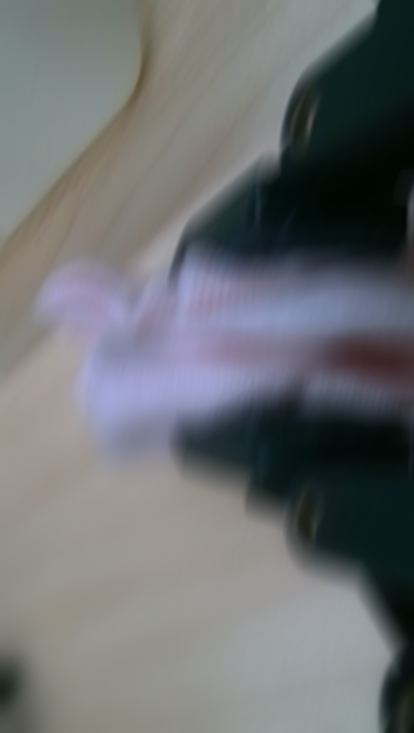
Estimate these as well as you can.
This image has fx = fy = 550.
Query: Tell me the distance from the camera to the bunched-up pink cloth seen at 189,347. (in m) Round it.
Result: By my estimate, the bunched-up pink cloth seen at 189,347 is 0.09 m from the camera.
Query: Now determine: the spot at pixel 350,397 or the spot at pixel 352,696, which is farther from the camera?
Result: When the spot at pixel 350,397 and the spot at pixel 352,696 are compared by camera distance, the farther is the spot at pixel 352,696.
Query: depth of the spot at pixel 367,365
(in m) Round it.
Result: The spot at pixel 367,365 appears at a camera distance of 0.09 m.
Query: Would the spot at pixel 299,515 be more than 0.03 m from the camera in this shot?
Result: Yep
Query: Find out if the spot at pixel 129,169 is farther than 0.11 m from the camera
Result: Yep
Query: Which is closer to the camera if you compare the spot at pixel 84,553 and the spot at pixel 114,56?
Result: Looking at the spot at pixel 84,553 and the spot at pixel 114,56, what sits nearer the lens is the spot at pixel 114,56.
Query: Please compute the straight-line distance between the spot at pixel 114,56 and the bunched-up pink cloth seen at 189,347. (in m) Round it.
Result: The spot at pixel 114,56 and the bunched-up pink cloth seen at 189,347 sit about 0.11 m from each other.
